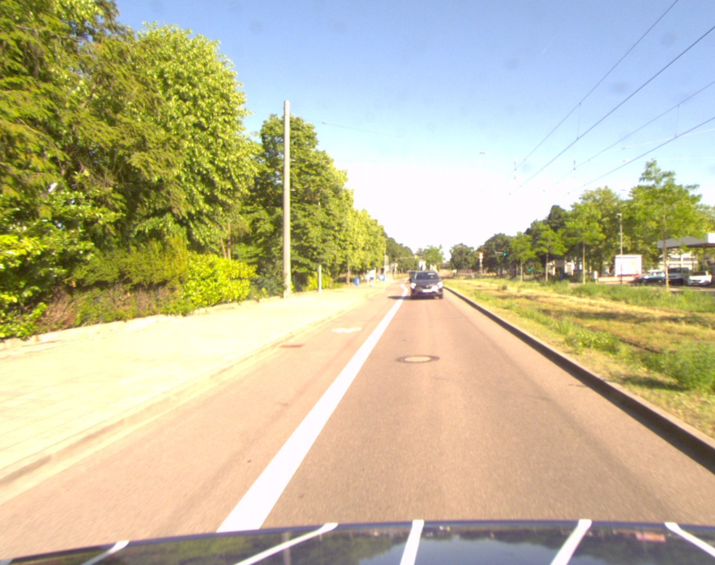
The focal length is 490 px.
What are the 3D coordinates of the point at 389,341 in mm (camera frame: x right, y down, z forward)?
(845, 1403, 11852)

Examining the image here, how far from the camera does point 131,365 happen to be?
8.96 metres

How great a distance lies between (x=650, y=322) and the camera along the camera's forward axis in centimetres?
1492

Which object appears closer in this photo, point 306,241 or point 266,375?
point 266,375

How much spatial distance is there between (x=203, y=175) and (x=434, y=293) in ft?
43.8

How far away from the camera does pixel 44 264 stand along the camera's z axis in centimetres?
953

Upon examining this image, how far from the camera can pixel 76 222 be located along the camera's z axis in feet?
35.1

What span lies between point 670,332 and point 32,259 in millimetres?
13907

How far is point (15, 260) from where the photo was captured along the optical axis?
891 centimetres

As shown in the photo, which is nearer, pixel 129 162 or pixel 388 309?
pixel 129 162

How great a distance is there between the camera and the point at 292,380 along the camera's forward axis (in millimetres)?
8057

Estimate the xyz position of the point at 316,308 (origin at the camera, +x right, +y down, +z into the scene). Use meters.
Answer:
(-1.56, 1.09, 21.29)

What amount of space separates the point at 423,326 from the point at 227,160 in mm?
11774

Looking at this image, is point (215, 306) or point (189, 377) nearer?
point (189, 377)

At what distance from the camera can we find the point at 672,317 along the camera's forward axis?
16.2 metres

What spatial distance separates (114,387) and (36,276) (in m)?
3.60

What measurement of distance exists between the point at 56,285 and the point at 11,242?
202 centimetres

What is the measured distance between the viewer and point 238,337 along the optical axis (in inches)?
490

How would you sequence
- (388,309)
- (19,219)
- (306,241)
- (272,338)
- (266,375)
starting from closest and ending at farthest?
(266,375) < (19,219) < (272,338) < (388,309) < (306,241)

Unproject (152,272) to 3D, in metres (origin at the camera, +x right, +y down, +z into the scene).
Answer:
(-5.25, -0.27, 13.78)

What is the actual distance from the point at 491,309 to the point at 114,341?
42.2ft

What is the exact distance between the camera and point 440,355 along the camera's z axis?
942cm

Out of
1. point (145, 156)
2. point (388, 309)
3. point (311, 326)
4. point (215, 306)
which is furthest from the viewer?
point (388, 309)
